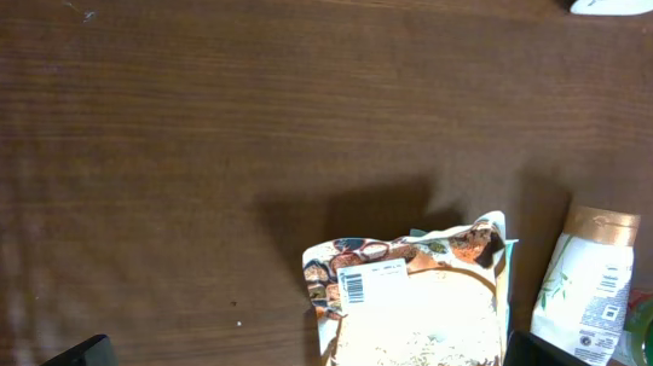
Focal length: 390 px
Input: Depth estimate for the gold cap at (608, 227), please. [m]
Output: The depth of the gold cap at (608, 227) is 0.303 meters.
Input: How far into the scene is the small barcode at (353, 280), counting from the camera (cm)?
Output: The small barcode at (353, 280) sits 27.9 centimeters from the camera.
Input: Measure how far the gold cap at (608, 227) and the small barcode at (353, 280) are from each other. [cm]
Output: Between the gold cap at (608, 227) and the small barcode at (353, 280), the distance is 20.7 centimeters.
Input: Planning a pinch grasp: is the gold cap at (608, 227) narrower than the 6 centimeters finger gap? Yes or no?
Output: Yes.
